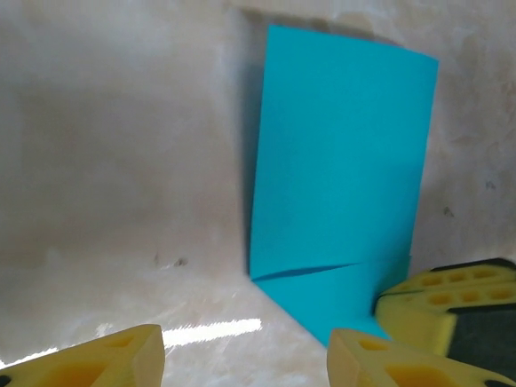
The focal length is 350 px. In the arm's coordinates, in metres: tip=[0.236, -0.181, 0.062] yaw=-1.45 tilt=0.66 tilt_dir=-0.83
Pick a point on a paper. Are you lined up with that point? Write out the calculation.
Paper: pixel (338, 177)
Where the gripper would land if it went straight down: (177, 292)
Error right in the image ≈ 0.074 m
Error up in the image ≈ 0.046 m
Image right, in the arm's axes = (cos(yaw), sin(yaw)) = (cos(-1.45), sin(-1.45)) = (0.121, -0.993)
Image up, in the arm's axes = (-sin(yaw), cos(yaw)) = (0.993, 0.121)
Move = error right * image right + error up * image up = 0.074 * (0.121, -0.993) + 0.046 * (0.993, 0.121) = (0.055, -0.068) m
Target = tip + move = (0.236, -0.181) + (0.055, -0.068) = (0.291, -0.249) m
Length of the move = sqrt(0.055^2 + (-0.068)^2) = 0.087 m
Lined up (within 0.02 m)? 0.087 >= 0.02, so no
